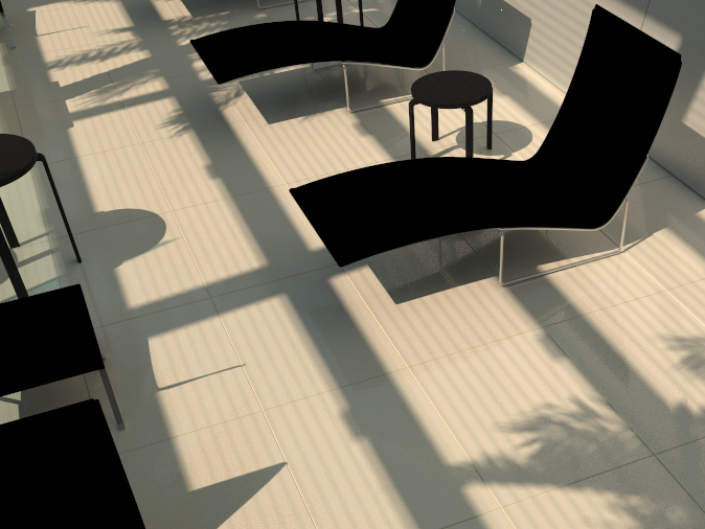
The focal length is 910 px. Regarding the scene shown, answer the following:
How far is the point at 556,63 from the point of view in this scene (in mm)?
7766

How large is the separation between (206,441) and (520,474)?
1.59 m

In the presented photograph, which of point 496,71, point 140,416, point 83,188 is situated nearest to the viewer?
point 140,416

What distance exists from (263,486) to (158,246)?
2.39m

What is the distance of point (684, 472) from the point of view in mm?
4120

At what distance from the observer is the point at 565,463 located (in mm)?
4234

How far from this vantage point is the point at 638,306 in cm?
524

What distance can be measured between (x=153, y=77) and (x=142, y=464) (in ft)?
15.9

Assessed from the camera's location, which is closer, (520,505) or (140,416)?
(520,505)

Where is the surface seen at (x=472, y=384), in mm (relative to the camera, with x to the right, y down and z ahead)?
(630, 619, 4786)

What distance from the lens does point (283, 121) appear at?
7633 millimetres

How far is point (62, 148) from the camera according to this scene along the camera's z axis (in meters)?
7.53

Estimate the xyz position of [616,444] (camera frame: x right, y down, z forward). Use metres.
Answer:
(1.29, 0.86, 4.31)

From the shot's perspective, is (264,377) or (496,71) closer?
(264,377)

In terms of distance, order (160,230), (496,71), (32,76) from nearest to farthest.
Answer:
(160,230) → (496,71) → (32,76)

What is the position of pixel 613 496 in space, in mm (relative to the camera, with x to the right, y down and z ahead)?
(1202, 1044, 4033)

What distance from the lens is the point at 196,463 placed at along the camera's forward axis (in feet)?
14.6

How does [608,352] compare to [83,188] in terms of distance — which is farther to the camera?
[83,188]

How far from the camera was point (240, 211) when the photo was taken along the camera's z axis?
651 centimetres

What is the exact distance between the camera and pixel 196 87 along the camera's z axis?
8.32 meters

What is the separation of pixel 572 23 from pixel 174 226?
3498mm

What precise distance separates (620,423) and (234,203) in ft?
10.7

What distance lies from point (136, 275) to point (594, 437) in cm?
308
